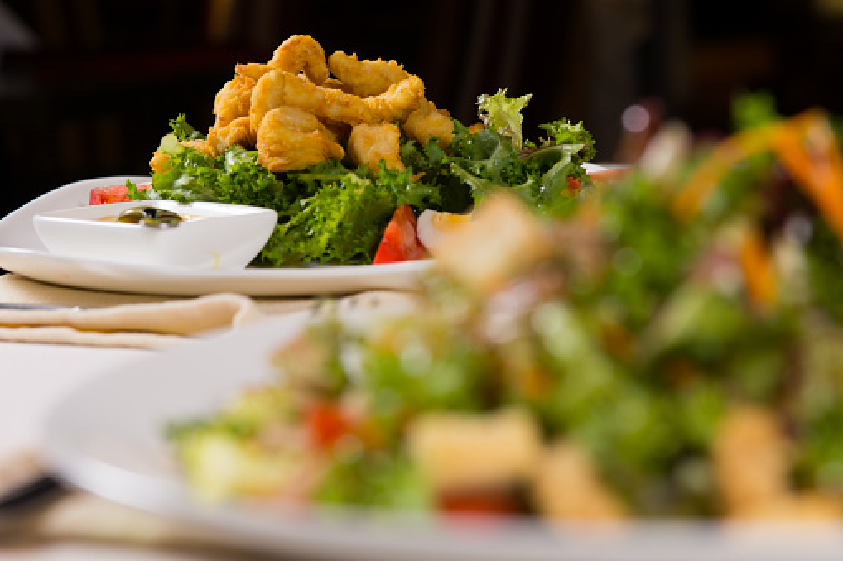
- The small white square bowl — how long is it? [cm] Format: JSON
- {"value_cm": 8.4}
- What distance separates the pile of fried chicken from the camera? [cm] Format: JSON
- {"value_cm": 71.0}
- The red tomato wedge seen at (399, 239) — how wide is it in reality? [cm] Format: JSON
- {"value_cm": 2.1}
- What would a ruler say the pile of fried chicken is, lengthwise? [cm] Format: JSON
- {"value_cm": 11.9}
- Distance, the pile of fried chicken seen at (322, 111) to the red tomato wedge seen at (399, 239)? [cm] Format: JSON
- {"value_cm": 7.8}
- Depth estimate for the small white square bowl, please. [cm] Format: JSON
- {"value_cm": 62.8}
